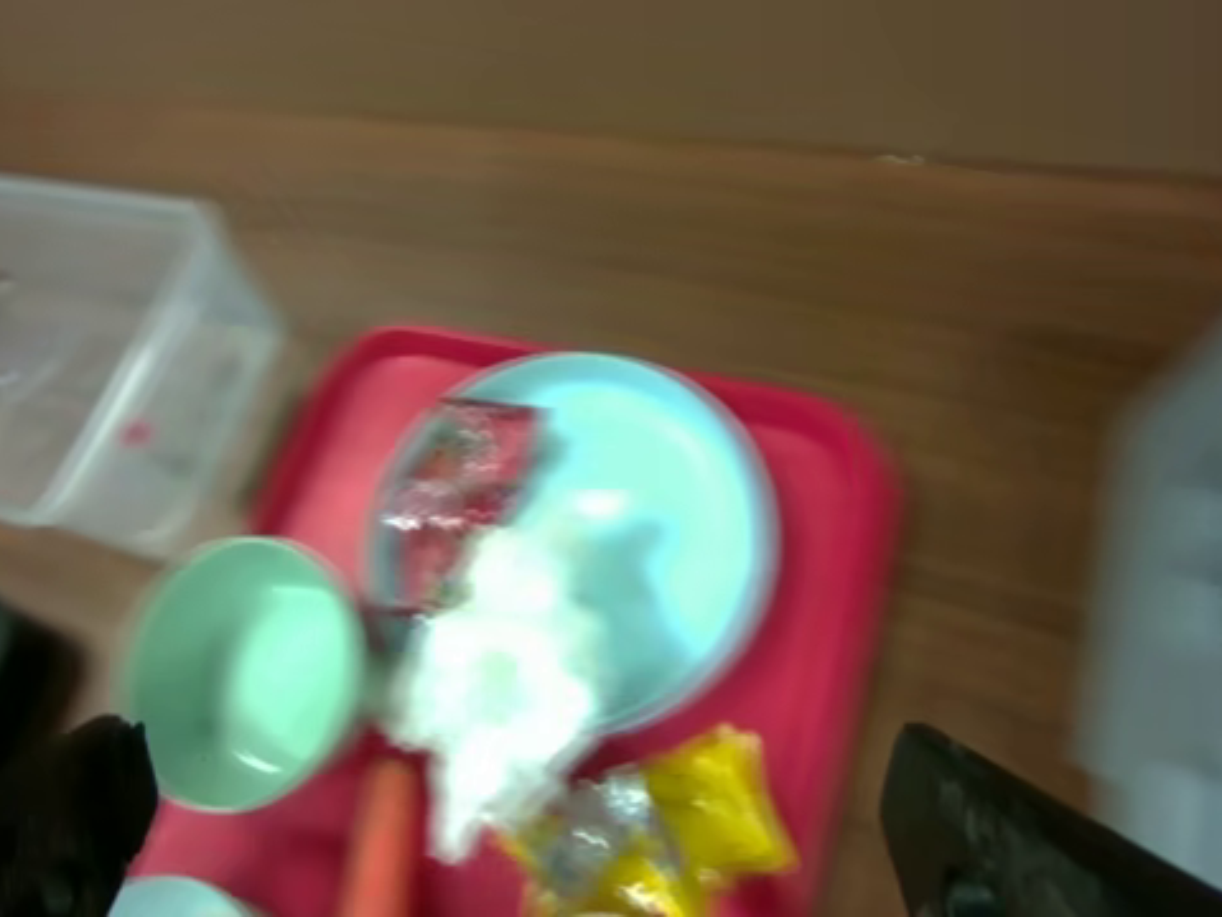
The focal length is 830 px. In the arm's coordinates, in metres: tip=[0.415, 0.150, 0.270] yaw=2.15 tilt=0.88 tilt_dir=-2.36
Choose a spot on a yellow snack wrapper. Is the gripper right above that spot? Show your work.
Yellow snack wrapper: at (665, 829)
Where the gripper would land: (665, 814)
Gap right in the image ≈ -0.001 m
Gap up in the image ≈ -0.005 m
Image right, in the arm's axes = (cos(yaw), sin(yaw)) = (cos(2.15), sin(2.15)) = (-0.547, 0.837)
Image up, in the arm's axes = (-sin(yaw), cos(yaw)) = (-0.837, -0.547)
Move = gap right × image right + gap up × image up = -0.001 × (-0.547, 0.837) + (-0.005) × (-0.837, -0.547) = (0.005, 0.002) m
New position = tip + move = (0.415, 0.150) + (0.005, 0.002) = (0.420, 0.152) m
Length of the move = √(0.005² + 0.002²) = 0.005 m
Lined up (within 0.02 m)? 0.005 < 0.02, so yes
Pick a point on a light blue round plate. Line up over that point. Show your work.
Light blue round plate: at (650, 469)
Where the gripper would land: (665, 814)
Gap right in the image ≈ 0.001 m
Gap up in the image ≈ 0.152 m
Image right, in the arm's axes = (cos(yaw), sin(yaw)) = (cos(2.15), sin(2.15)) = (-0.547, 0.837)
Image up, in the arm's axes = (-sin(yaw), cos(yaw)) = (-0.837, -0.547)
Move = gap right × image right + gap up × image up = 0.001 × (-0.547, 0.837) + 0.152 × (-0.837, -0.547) = (-0.128, -0.082) m
New position = tip + move = (0.415, 0.150) + (-0.128, -0.082) = (0.287, 0.068) m
Length of the move = √((-0.128)² + (-0.082)²) = 0.152 m
Already lined up (within 0.02 m)? 0.152 ≥ 0.02, so no
